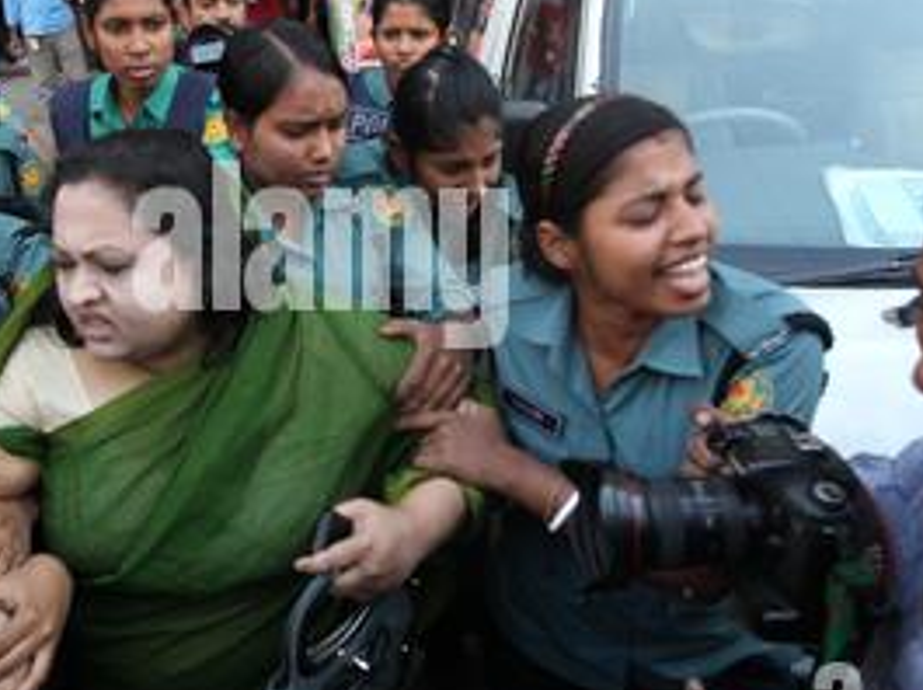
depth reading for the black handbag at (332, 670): 143 cm
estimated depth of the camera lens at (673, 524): 125 cm
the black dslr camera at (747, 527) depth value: 124 cm
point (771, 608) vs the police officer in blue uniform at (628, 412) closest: point (771, 608)
